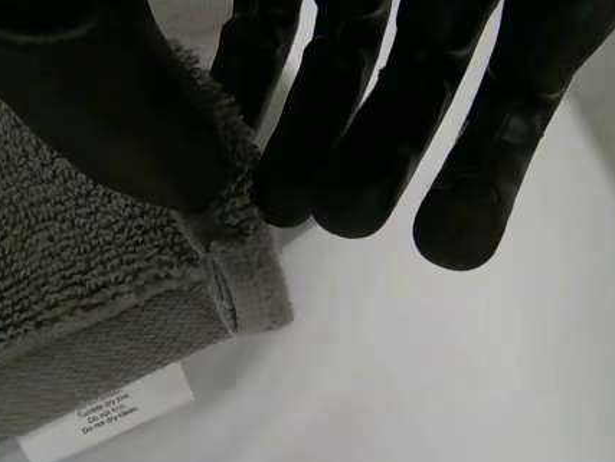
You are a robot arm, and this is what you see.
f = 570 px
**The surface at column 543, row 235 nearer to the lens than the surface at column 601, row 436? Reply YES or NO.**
NO.

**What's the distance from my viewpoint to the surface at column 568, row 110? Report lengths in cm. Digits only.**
59.5

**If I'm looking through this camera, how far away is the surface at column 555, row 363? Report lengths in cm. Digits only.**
40.1

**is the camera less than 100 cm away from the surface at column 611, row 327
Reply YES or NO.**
YES.

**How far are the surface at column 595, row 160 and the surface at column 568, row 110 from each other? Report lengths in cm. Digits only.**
5.8

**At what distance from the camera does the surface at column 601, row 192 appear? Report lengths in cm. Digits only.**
57.8

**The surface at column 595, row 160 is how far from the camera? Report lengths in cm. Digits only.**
59.6

